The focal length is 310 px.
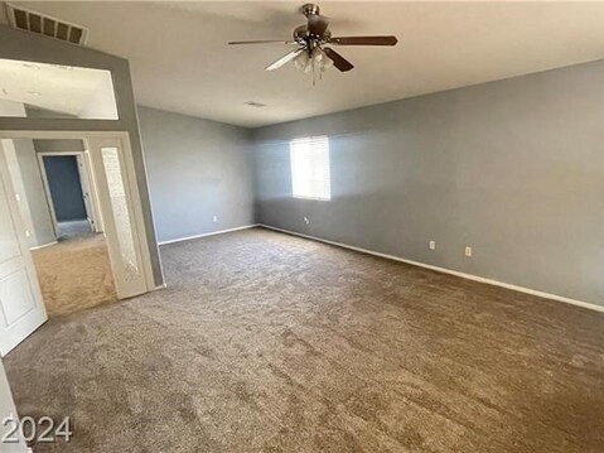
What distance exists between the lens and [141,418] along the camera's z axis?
2106 millimetres

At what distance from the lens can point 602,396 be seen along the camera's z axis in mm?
1899

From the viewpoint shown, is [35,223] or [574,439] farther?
[35,223]

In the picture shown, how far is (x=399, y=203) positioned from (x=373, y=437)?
136 inches

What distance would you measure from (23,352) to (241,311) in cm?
191

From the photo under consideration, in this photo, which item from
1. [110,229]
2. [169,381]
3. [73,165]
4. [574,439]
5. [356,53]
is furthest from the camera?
[73,165]

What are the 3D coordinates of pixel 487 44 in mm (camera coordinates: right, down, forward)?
(1560, -1518, 2523)

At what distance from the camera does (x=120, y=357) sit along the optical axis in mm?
2800

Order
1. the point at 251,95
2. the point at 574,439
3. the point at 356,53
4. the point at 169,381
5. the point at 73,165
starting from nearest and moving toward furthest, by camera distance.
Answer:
the point at 574,439
the point at 169,381
the point at 356,53
the point at 251,95
the point at 73,165

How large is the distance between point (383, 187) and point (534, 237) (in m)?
2.15

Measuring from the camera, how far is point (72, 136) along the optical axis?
3648 millimetres

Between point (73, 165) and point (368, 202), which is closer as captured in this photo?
point (368, 202)

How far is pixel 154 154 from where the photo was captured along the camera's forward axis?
6.62 m

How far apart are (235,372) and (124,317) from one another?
1784mm

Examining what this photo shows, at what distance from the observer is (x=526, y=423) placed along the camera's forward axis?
1.78 m

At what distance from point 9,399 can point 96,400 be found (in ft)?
2.02

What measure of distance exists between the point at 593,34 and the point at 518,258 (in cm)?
220

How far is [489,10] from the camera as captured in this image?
203 centimetres

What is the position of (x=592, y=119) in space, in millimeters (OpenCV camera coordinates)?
(2695, -992, 2721)

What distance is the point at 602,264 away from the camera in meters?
2.83

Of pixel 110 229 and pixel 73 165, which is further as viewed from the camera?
pixel 73 165

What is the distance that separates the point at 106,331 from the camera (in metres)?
3.29

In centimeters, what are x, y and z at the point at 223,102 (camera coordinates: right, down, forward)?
(-127, -206, 537)
